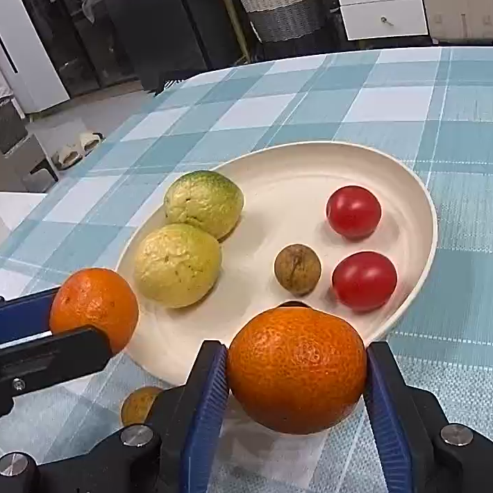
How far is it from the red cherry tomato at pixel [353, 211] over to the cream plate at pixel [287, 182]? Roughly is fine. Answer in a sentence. From the red cherry tomato at pixel [353, 211] to the cream plate at pixel [287, 182] it is 9 centimetres.
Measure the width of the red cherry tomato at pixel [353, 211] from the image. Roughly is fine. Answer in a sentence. The width across the red cherry tomato at pixel [353, 211] works out to 3 centimetres.
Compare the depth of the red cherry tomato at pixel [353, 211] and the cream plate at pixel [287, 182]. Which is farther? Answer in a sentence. Of the red cherry tomato at pixel [353, 211] and the cream plate at pixel [287, 182], the one farther from the camera is the cream plate.
